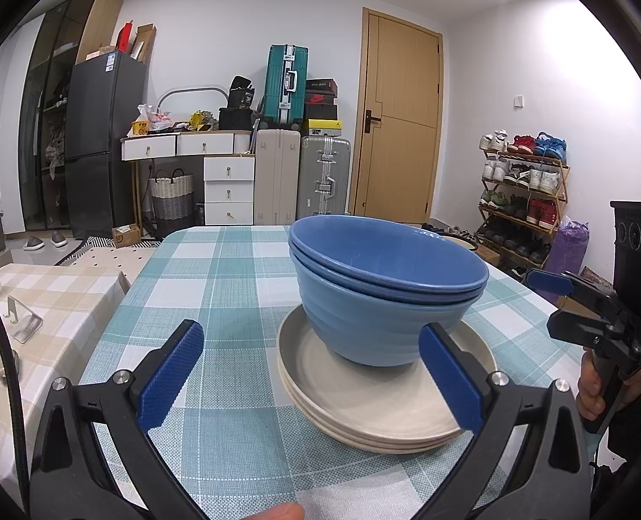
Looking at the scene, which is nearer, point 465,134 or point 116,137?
point 116,137

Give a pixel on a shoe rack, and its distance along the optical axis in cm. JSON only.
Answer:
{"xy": [523, 186], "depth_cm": 148.8}

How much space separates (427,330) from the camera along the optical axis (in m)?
0.106

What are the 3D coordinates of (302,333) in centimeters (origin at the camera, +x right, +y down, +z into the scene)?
(-2.0, 8.5, 28.9)

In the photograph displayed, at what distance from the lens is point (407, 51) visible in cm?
221.0

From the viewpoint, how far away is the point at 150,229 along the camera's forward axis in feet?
6.488

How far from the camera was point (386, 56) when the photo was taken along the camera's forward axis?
2.197 meters

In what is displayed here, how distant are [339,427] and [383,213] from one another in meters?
2.983

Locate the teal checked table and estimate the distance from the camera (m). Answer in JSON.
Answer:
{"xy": [216, 286], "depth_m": 0.418}

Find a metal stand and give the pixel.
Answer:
(21, 320)

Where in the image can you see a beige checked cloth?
(52, 295)

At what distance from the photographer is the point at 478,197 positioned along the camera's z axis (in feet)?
7.748

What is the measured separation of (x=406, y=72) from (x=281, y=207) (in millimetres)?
2236

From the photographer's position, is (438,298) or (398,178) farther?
(398,178)

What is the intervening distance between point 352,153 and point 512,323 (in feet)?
8.417

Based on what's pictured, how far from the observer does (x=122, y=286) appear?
56.4 cm

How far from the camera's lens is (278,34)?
6.006ft

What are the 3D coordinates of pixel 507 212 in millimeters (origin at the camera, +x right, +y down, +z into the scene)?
(1579, -378, 1733)

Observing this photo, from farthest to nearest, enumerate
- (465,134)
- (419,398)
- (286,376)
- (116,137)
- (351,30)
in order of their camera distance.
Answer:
1. (465,134)
2. (351,30)
3. (116,137)
4. (419,398)
5. (286,376)

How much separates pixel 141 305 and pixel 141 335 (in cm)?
7.6

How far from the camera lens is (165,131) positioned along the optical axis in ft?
5.515
